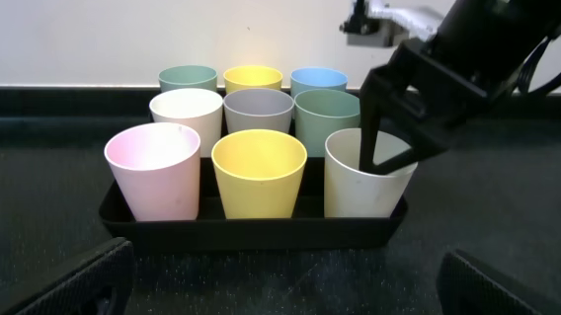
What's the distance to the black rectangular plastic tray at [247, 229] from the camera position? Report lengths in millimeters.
263 mm

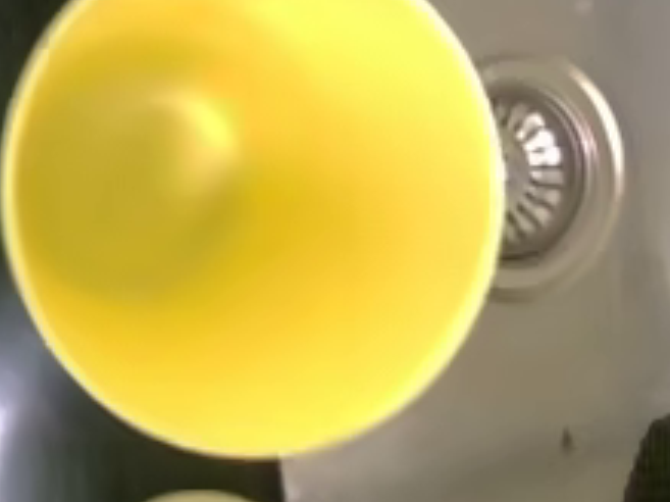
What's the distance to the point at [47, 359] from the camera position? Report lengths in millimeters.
216 mm

